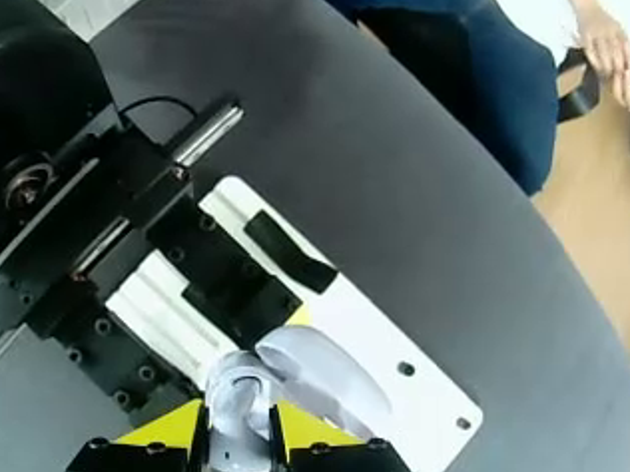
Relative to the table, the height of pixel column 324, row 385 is 0.20 metres.
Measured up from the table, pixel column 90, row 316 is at 0.17 metres.
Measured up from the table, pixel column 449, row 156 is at 0.00 metres.
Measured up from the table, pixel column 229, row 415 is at 0.20 metres.
